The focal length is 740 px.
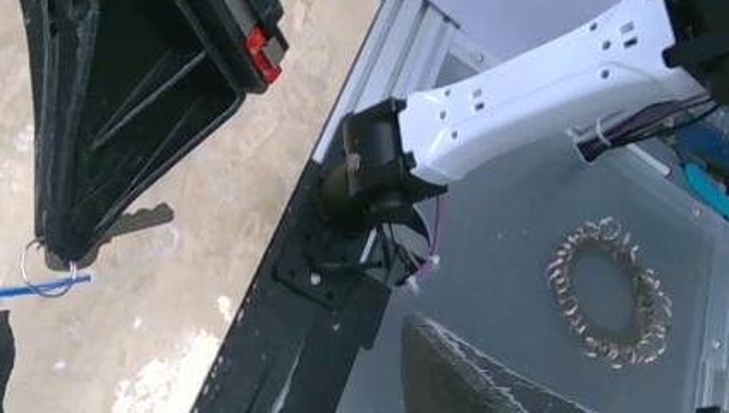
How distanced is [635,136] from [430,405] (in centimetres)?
83.2

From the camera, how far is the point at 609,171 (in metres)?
0.931

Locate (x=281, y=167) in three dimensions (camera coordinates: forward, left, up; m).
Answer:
(0.700, 0.081, 0.037)

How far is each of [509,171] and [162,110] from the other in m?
0.648

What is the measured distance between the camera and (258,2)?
230mm

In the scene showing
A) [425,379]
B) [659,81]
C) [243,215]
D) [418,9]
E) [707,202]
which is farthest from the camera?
[707,202]

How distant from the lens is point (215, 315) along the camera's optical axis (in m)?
0.615

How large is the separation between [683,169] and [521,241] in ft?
1.046

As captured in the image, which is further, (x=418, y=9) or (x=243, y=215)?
(x=418, y=9)

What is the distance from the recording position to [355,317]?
676 millimetres

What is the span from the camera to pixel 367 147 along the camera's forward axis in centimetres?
60.6

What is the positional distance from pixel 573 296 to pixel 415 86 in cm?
27.8

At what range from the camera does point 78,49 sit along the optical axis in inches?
8.05

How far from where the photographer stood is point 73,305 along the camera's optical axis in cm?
55.3

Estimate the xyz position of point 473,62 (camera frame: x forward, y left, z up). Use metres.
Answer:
(0.879, -0.121, 0.165)

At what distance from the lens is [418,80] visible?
82.7 cm

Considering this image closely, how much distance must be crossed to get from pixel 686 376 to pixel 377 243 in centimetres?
40.4

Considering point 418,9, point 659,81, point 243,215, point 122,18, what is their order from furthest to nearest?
point 418,9, point 243,215, point 659,81, point 122,18

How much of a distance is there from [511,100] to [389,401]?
28.8cm

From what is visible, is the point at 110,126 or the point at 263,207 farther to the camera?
the point at 263,207

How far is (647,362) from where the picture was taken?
2.785 feet

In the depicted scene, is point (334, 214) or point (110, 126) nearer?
point (110, 126)

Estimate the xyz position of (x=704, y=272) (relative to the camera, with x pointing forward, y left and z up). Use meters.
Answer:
(0.955, -0.399, -0.079)
